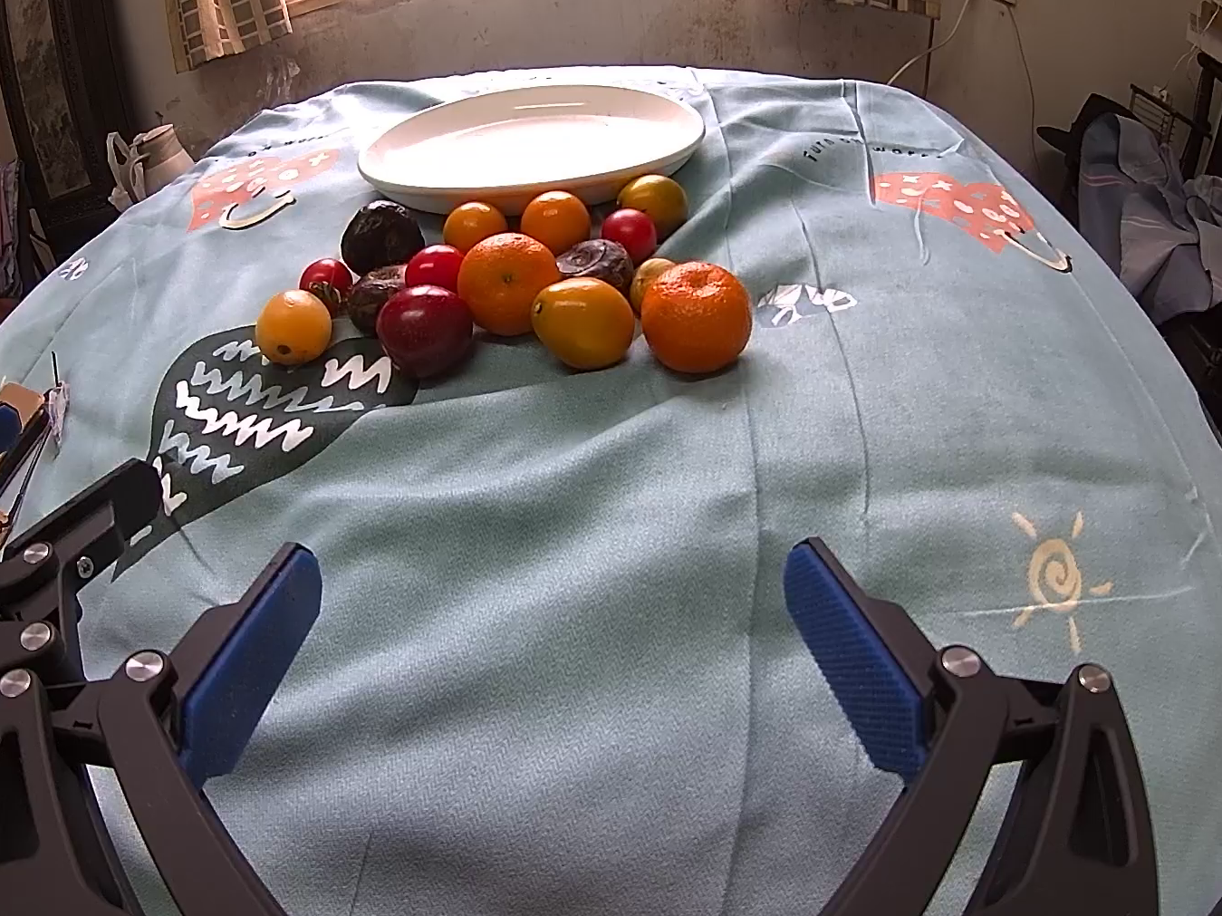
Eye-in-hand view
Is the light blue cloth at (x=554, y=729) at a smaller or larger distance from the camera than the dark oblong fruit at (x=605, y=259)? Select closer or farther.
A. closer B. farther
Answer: A
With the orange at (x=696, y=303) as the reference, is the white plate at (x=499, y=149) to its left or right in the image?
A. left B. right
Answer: A
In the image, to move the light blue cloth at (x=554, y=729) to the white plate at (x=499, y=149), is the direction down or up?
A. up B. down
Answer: A
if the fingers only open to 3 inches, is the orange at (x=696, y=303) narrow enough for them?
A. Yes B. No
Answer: A
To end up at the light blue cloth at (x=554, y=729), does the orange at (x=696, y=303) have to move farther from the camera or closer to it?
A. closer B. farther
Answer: A
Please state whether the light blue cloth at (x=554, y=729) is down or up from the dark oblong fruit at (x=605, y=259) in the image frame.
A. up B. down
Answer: B
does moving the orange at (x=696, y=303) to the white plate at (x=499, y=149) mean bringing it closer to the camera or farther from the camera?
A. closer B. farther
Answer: B
